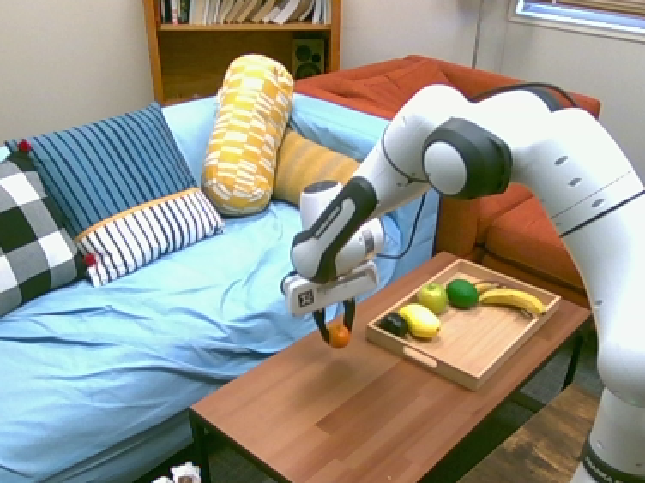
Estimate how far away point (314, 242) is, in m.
1.141
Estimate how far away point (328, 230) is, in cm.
110.8
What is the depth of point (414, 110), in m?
0.959
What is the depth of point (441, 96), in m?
0.921
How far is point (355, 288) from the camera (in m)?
1.382
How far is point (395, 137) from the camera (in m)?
1.010
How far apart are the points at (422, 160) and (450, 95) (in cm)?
10.0
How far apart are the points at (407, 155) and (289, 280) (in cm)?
41.7
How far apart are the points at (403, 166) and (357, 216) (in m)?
0.110
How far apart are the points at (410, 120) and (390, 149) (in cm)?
5.3
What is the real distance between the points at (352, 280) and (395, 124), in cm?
41.1
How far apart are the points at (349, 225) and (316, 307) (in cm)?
32.0
